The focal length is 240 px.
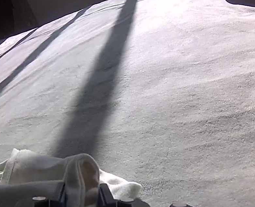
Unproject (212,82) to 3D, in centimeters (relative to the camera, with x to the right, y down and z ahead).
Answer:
(9.0, -2.4, 24.5)

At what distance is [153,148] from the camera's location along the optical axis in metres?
0.195

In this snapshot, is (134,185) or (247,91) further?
(247,91)

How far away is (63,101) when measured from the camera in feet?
1.075

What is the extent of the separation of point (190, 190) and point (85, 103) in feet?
0.619

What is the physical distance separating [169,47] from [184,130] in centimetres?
20.1

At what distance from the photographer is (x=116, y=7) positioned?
0.900m

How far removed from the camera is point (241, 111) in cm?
19.5

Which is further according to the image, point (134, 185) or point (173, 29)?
point (173, 29)

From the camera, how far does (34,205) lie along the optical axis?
81 mm

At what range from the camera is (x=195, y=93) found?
23.9 cm

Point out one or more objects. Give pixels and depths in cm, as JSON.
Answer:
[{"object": "grey bed cover", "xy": [176, 76], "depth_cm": 28.3}]

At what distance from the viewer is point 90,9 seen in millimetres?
1164

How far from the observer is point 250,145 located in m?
0.161

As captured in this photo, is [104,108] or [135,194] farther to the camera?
[104,108]

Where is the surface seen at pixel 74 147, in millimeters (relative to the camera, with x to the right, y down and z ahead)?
(-52, 43, 231)

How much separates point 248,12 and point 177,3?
269 mm

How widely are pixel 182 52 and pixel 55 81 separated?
0.221 metres
